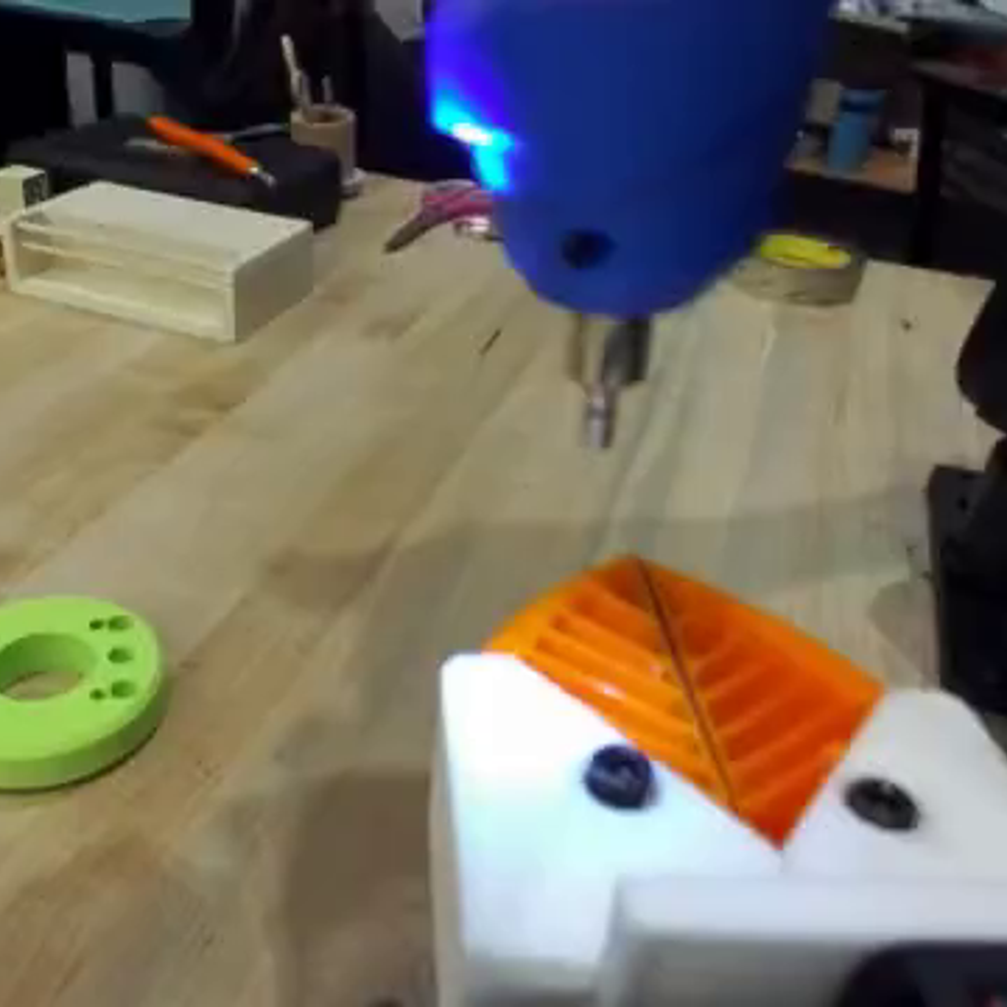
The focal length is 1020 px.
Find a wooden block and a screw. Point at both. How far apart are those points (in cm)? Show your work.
Wooden block: at (194, 267), depth ≈ 66.6 cm
Screw: at (622, 793), depth ≈ 11.7 cm
Gap in the image plane ≈ 25.0 cm
Depth gap = 66.6 − 11.7 = 54.9 cm
Straight-line distance = √(gap in the image plane² + depth gap²) = √(25.0² + 54.9²) = 60.3 cm
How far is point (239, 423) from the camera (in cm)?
58.2
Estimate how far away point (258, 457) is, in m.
0.55
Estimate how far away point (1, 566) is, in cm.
45.7
